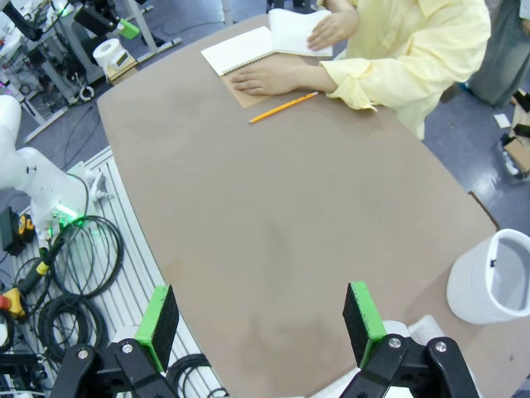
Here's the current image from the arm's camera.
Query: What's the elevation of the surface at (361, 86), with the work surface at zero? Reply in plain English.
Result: Relative to the work surface, the height of the surface at (361, 86) is 0.067 m.
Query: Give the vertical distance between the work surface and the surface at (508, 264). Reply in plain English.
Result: Measured up from the work surface, the surface at (508, 264) is at 0.060 m.
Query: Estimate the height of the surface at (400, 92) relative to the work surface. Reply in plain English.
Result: The surface at (400, 92) is 0.063 m above the work surface.
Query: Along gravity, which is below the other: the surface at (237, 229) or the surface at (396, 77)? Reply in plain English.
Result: Of the surface at (237, 229) and the surface at (396, 77), the surface at (237, 229) is lower.
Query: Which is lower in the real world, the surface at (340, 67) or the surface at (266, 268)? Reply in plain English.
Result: Of the surface at (340, 67) and the surface at (266, 268), the surface at (266, 268) is lower.
